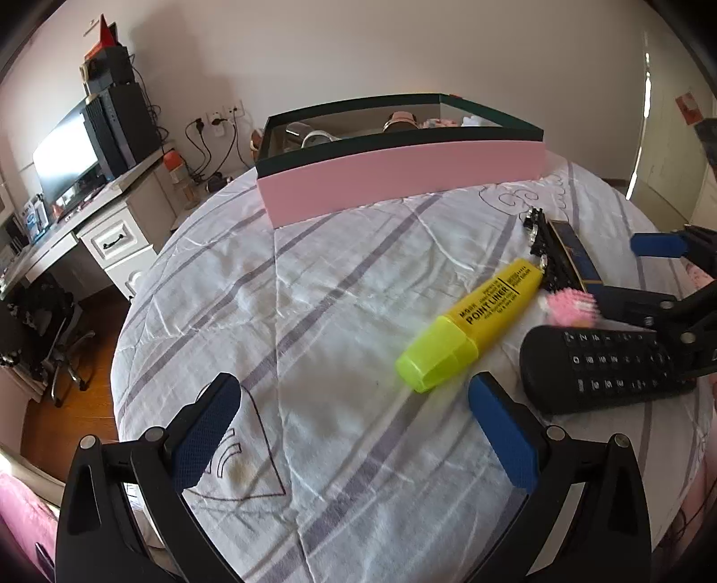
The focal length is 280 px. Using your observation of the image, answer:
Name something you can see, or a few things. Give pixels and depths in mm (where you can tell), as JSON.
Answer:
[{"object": "blue box", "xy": [576, 258], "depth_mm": 133}, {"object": "yellow highlighter", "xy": [471, 330], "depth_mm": 111}, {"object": "black hair clip", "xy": [545, 251], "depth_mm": 146}, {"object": "black remote", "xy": [601, 368]}, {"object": "small pink block toy", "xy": [572, 305], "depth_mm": 108}]

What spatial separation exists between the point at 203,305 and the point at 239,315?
0.033 m

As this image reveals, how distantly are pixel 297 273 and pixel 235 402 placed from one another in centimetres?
9.1

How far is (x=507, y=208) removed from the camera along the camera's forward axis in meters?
0.196

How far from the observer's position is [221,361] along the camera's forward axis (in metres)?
0.132

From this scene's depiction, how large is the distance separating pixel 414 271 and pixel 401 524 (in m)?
0.131

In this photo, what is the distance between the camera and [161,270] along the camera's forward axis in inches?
7.93

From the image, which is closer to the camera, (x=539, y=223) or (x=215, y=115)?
(x=539, y=223)

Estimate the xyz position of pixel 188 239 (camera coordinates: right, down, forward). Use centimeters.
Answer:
(-15.5, -5.3, 22.6)

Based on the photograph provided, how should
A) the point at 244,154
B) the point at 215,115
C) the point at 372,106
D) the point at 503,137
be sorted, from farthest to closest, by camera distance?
the point at 244,154 → the point at 215,115 → the point at 372,106 → the point at 503,137

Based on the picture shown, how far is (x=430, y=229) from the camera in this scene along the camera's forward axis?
0.610ft

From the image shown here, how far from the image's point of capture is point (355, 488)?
0.280ft

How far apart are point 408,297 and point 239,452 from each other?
11.4 centimetres

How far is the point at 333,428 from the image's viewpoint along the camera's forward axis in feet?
0.341

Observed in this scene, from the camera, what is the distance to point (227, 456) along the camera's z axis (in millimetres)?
97

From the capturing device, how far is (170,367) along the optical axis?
0.132m

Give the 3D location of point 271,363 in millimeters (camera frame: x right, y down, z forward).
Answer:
(-39, 33, 128)

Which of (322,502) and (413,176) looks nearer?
(322,502)
